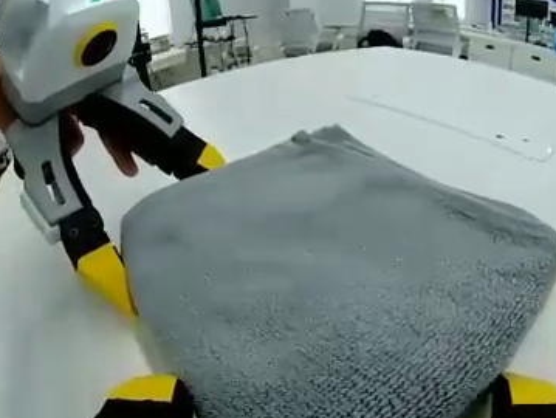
Subtracting the depth of the spot at (199, 17) from that of the spot at (260, 25) gives 2.78 m.
Comparing the spot at (333, 270) with the spot at (322, 44), the nearer to the camera is the spot at (333, 270).
The distance between the lens and the spot at (457, 197) is 0.15 m.
Comparing how far the spot at (460, 31) and the spot at (321, 163) are from the camera, the farther is the spot at (460, 31).
